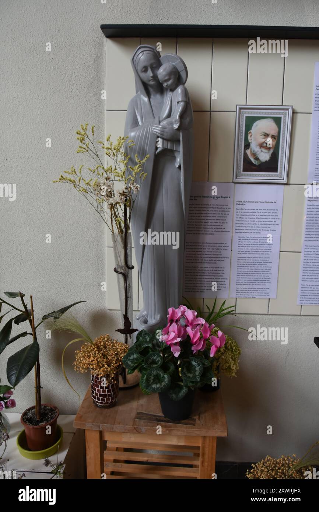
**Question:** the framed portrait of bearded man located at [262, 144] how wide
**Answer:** approx. 0.22 m

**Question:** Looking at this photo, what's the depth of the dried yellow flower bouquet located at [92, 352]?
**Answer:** approx. 1.56 m

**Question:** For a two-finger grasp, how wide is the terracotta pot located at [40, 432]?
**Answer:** approx. 0.15 m

